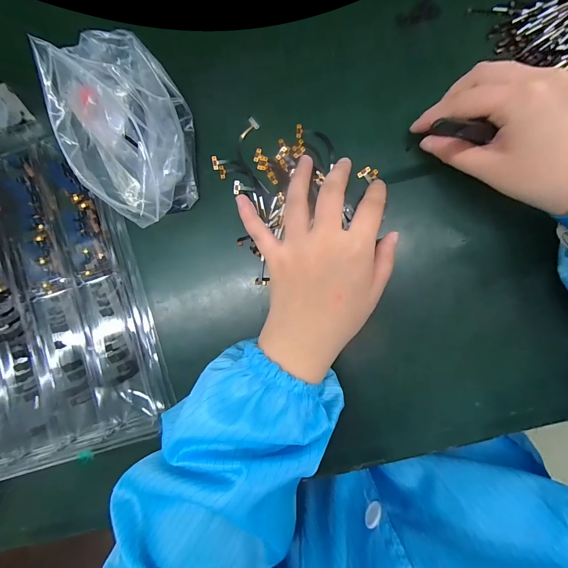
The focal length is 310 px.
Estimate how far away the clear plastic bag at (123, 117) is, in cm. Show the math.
Opposite edges: (80, 33), (158, 220)
Actual size ~ 15.1 cm
Apparent size = sqrt((158 - 80)**2 + (220 - 33)**2) = 203 px
Distance = focal length * actual size / apparent size = 310 * 15.1 / 203 = 23.1 cm
